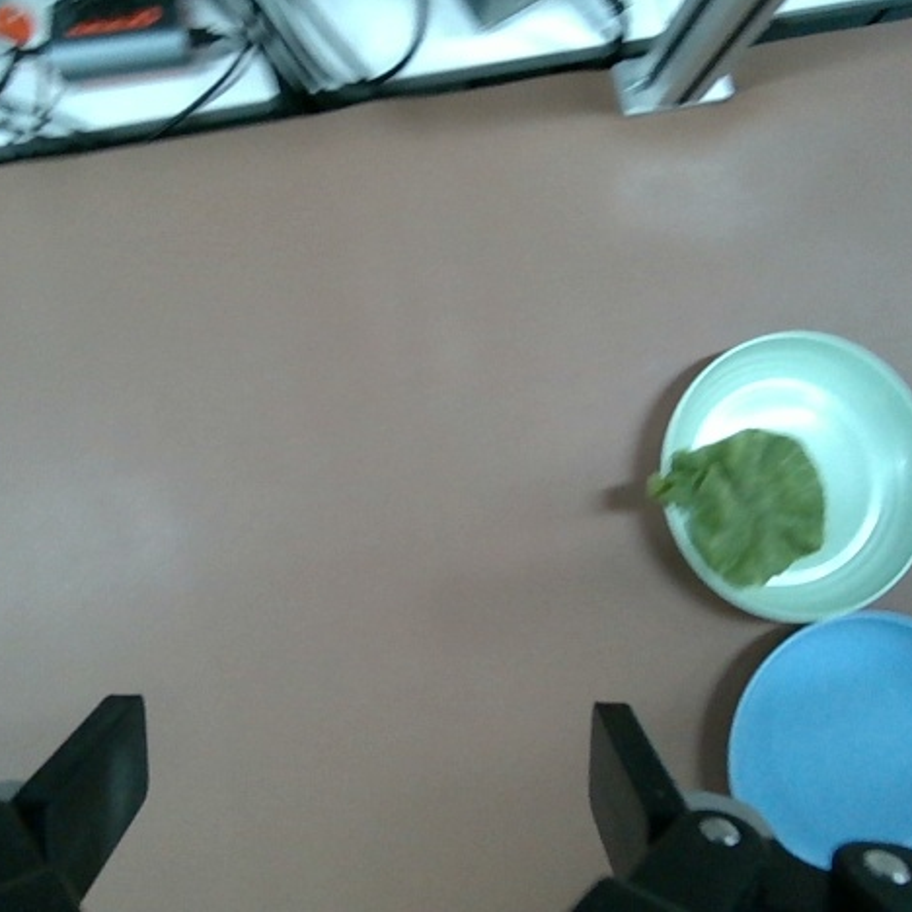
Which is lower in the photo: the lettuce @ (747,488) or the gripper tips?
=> the gripper tips
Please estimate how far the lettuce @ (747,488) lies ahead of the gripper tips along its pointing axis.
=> around 363 mm
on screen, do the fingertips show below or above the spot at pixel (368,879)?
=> above
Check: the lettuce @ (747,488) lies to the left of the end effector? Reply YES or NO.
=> NO
